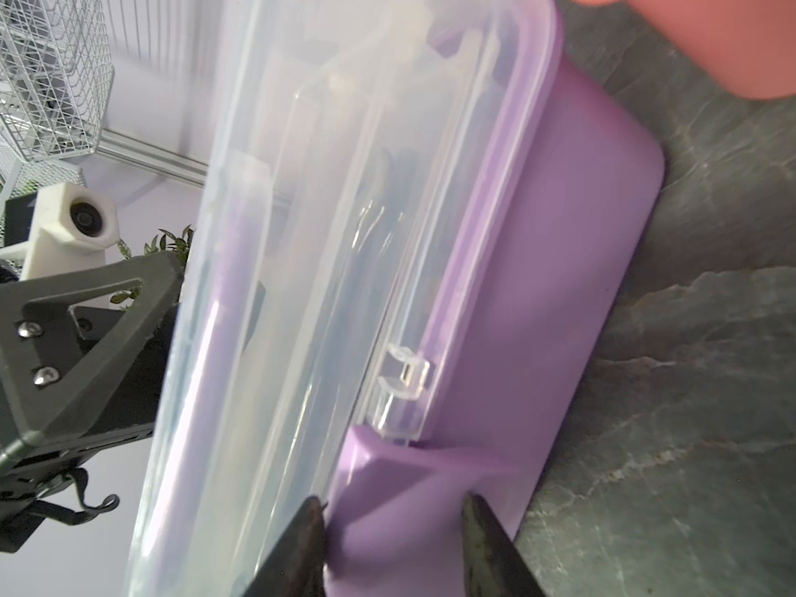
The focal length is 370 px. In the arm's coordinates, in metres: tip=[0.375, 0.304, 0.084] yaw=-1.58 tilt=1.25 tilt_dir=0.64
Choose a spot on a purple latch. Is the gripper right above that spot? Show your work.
Purple latch: pixel (404, 473)
Spot straight below the gripper: (570, 513)
Error right in the image ≈ 0.015 m, ignoring height (the point only appears left of the landing spot because of the viewpoint)
Error up in the image ≈ 0.011 m
Image right, in the arm's axes = (cos(yaw), sin(yaw)) = (cos(-1.58), sin(-1.58)) = (-0.009, -1.000)
Image up, in the arm's axes = (-sin(yaw), cos(yaw)) = (1.000, -0.009)
Move = error right × image right + error up × image up = 0.015 × (-0.009, -1.000) + 0.011 × (1.000, -0.009) = (0.011, -0.015) m
New position = tip + move = (0.375, 0.304) + (0.011, -0.015) = (0.386, 0.289) m
Length of the move = √(0.011² + (-0.015)²) = 0.019 m
Lined up (within 0.02 m)? 0.019 < 0.02, so yes
